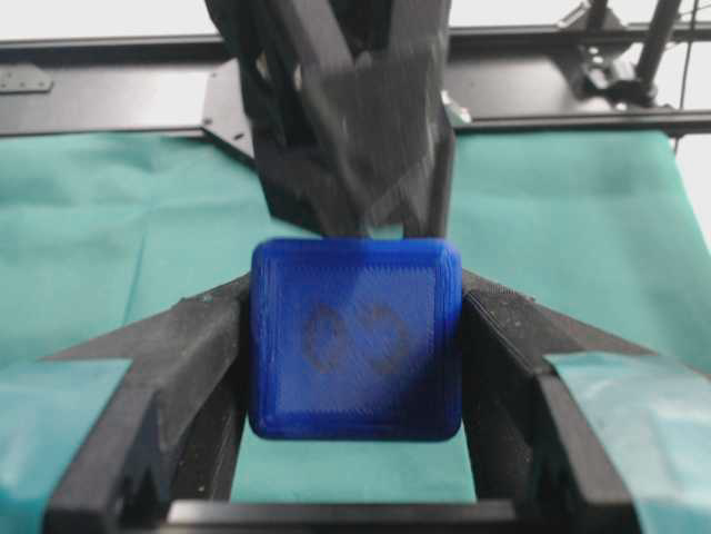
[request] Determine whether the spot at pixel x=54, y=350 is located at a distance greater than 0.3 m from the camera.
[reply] Yes
